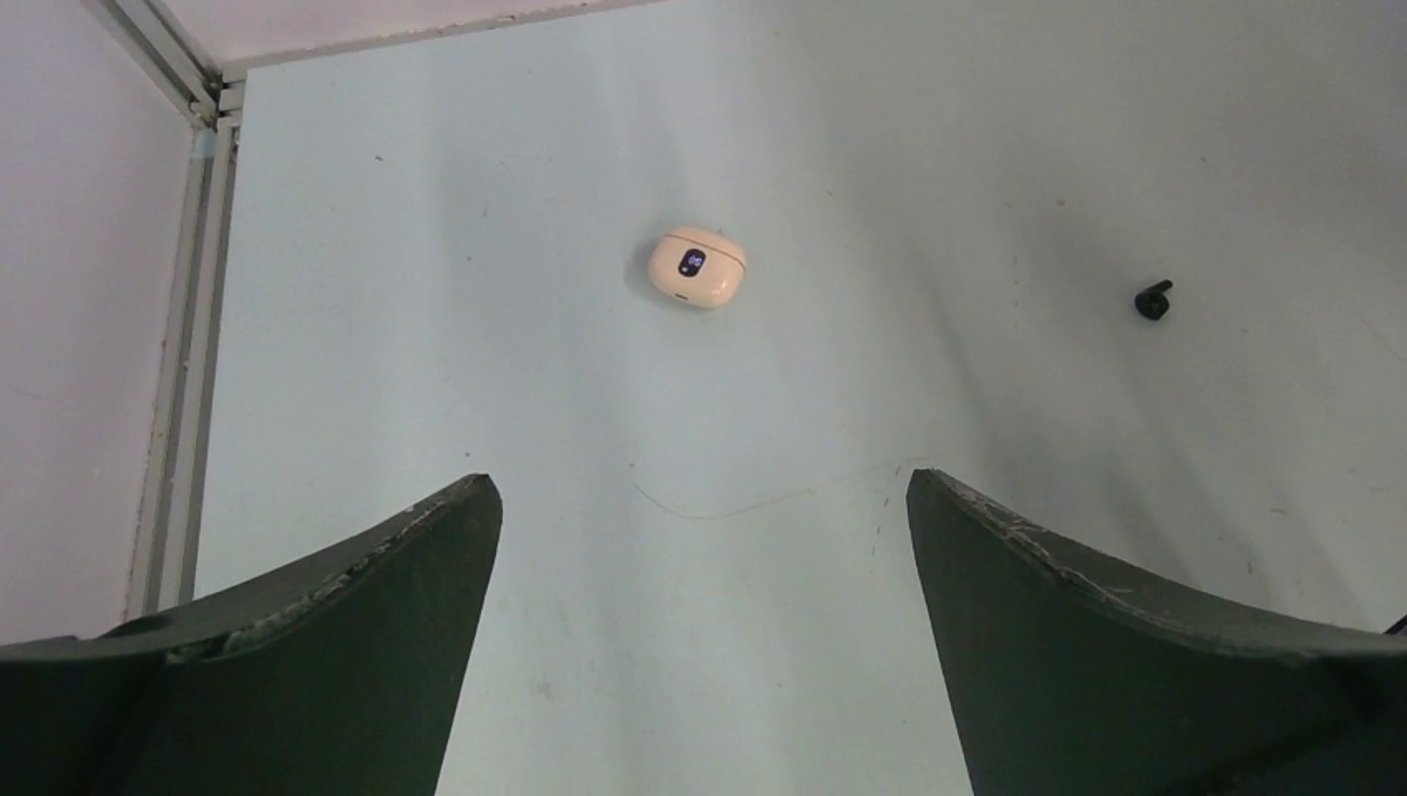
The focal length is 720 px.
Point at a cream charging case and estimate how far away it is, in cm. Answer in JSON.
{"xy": [701, 261], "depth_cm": 40.8}
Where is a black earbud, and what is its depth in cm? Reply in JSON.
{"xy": [1150, 302], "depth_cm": 41.0}
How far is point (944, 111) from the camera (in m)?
0.484
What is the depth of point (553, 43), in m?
0.522
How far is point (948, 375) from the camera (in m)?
0.398
